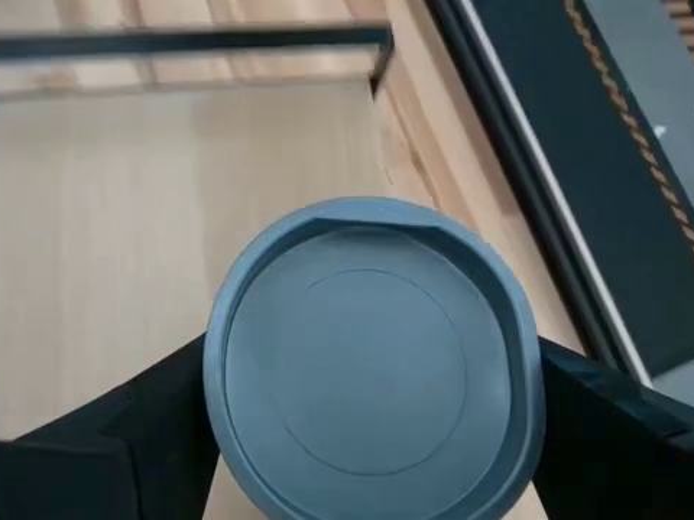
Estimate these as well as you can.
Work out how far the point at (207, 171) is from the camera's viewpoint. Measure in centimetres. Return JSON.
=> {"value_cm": 19.7}
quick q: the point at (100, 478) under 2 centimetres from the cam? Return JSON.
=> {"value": false}
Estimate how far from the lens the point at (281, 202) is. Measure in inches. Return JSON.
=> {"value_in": 7.8}
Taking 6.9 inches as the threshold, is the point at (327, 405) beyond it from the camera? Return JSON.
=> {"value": false}
